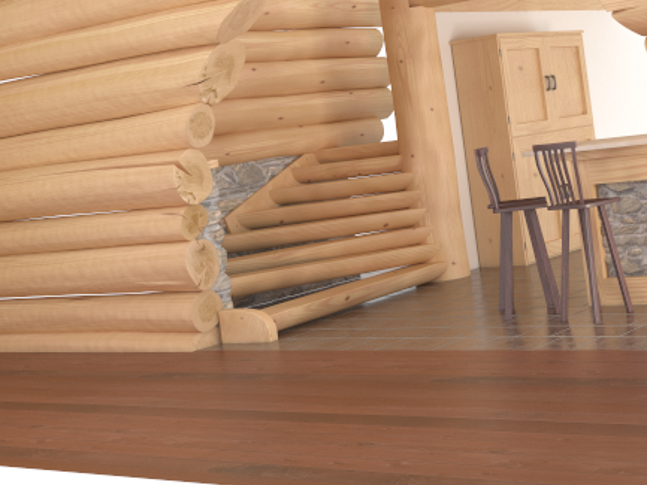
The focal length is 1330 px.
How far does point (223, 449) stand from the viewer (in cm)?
717

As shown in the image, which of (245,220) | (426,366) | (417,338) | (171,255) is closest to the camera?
(426,366)

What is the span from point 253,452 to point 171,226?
161 inches

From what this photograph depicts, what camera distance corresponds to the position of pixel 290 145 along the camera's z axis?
13615mm

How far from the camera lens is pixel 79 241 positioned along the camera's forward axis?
456 inches

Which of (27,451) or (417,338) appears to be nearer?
(27,451)

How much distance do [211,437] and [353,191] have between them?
615 cm

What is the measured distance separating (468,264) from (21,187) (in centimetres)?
448

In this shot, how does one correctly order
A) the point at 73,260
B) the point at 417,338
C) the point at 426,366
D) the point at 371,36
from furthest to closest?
1. the point at 371,36
2. the point at 73,260
3. the point at 417,338
4. the point at 426,366

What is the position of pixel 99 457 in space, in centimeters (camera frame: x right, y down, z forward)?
(-122, 117, 742)

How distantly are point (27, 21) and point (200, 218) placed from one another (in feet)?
8.08

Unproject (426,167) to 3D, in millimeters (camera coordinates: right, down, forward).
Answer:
(1033, -748, 13220)

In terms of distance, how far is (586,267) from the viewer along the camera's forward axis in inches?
407

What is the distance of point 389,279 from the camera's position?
12332mm

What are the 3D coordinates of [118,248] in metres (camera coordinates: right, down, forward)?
(-1.73, 0.04, 11.35)

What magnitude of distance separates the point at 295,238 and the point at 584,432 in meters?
6.65

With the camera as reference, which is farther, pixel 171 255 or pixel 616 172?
pixel 171 255

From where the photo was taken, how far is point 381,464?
21.0 feet

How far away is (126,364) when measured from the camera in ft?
34.8

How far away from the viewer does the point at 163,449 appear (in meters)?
7.38

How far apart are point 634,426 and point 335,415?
1.87 m

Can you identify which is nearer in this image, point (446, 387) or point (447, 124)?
point (446, 387)

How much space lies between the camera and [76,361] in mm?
11135
